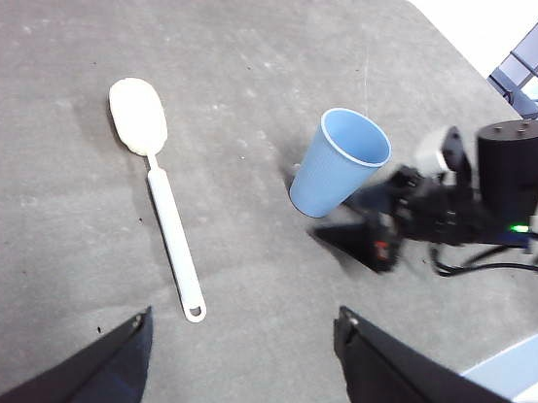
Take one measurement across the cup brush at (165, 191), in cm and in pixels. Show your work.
Real span ≈ 25.1 cm
Edges: (125, 79), (206, 305)
Span in pixels = √((206 − 125)² + (305 − 79)²) = 240 px
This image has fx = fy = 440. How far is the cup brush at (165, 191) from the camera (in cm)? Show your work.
Distance = focal length × real span / span in pixels = 440 × 25.1 / 240 = 46.0 cm
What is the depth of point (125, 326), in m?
0.116
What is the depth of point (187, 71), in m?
0.598
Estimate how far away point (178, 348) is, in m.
0.374
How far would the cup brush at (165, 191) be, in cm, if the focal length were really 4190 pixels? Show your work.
Distance = focal length × real span / span in pixels = 4190 × 25.1 / 240 = 438.2 cm
